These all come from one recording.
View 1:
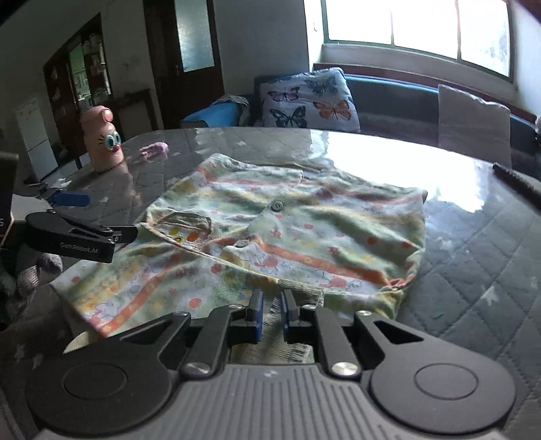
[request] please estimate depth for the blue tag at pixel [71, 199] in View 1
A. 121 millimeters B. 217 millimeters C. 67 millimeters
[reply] B.
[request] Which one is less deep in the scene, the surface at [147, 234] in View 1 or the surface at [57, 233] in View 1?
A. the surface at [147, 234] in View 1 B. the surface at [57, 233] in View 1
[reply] B.
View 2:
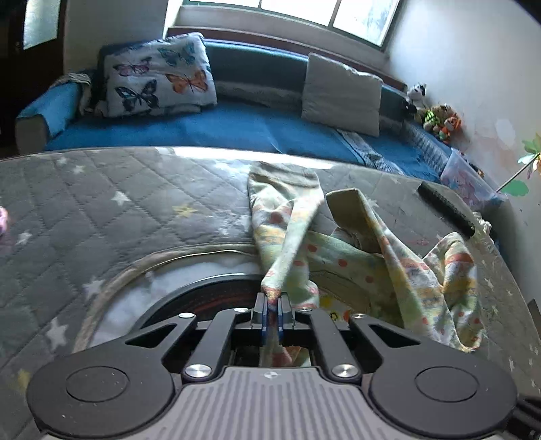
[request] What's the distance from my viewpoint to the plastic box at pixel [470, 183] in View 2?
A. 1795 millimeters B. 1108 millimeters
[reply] B.
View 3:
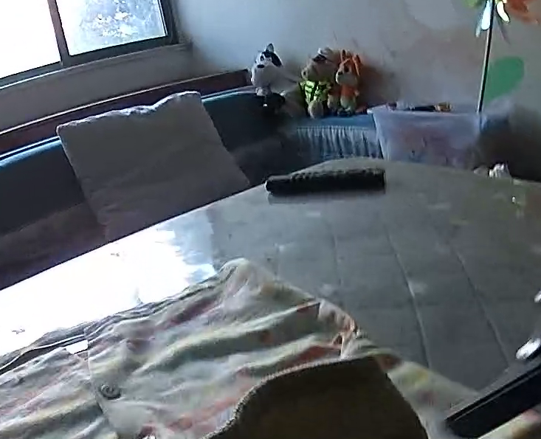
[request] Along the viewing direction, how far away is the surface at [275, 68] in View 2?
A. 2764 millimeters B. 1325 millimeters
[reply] B.
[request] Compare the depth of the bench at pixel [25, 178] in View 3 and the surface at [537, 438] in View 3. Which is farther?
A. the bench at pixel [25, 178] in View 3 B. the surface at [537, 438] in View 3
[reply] A.
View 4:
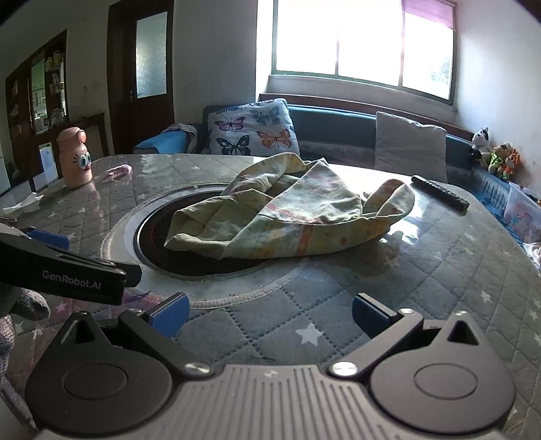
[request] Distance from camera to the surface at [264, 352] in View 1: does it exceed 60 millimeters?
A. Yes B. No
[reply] A.
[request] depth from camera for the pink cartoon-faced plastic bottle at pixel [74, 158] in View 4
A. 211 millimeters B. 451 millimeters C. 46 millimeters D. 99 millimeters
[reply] B.
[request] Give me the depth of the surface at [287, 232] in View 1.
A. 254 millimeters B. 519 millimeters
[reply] A.
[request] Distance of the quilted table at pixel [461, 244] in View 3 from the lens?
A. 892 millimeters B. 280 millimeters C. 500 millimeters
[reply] C.
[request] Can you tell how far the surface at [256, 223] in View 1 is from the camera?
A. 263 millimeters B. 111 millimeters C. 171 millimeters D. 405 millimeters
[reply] A.
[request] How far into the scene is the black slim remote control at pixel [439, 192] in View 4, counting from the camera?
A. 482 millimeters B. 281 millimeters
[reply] A.
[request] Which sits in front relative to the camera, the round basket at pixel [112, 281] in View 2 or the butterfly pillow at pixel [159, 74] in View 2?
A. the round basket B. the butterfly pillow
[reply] A.
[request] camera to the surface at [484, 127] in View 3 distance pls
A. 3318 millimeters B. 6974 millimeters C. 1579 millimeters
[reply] C.
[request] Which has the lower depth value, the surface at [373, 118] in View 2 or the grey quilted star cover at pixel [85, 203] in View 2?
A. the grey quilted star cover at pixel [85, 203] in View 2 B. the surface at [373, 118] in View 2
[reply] A.
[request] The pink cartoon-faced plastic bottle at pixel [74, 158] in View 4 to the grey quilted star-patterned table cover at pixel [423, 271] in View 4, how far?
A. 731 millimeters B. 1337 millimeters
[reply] A.
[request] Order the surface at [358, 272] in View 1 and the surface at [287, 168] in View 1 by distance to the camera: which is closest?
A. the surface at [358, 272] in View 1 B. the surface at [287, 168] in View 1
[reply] A.
